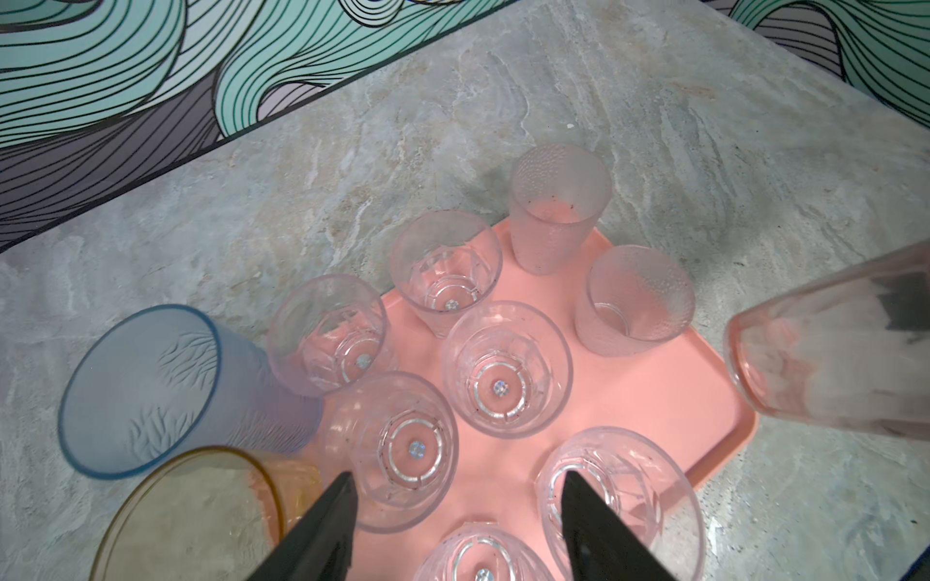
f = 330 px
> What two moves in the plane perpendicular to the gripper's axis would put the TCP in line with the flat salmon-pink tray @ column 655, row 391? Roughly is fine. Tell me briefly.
Move 7 in right and 4 in down.
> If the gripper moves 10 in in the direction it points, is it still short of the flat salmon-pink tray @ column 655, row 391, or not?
no
